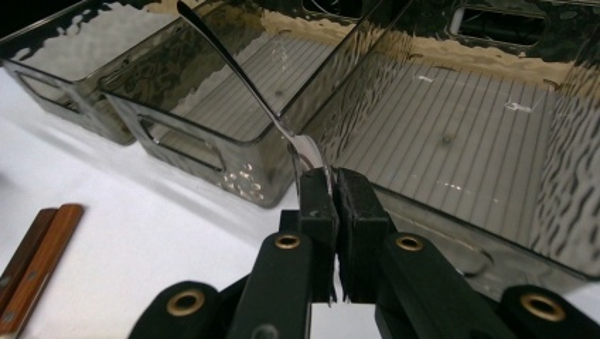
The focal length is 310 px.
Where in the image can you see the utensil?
[241, 78]

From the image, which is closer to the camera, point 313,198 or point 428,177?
point 313,198

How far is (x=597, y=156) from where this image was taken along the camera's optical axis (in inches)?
6.49

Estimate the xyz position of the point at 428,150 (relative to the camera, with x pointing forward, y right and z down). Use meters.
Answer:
(0.264, 0.110, -0.016)

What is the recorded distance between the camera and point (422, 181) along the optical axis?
0.24m

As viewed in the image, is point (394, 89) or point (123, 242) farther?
point (394, 89)

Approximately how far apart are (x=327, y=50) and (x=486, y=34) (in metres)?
0.17

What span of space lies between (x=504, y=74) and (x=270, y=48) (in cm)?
26.7

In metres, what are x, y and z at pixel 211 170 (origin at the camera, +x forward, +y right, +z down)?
(0.238, -0.068, 0.001)

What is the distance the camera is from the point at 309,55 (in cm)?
37.6

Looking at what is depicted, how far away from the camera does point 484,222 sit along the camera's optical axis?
219mm

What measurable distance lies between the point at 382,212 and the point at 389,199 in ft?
0.28

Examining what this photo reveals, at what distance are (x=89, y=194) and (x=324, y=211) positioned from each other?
0.892 ft

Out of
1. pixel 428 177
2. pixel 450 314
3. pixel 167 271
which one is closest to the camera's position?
pixel 450 314

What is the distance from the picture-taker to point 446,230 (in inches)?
5.91

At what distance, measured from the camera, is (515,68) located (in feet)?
1.01

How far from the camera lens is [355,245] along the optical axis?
0.243 feet

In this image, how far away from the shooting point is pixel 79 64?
1.240 ft
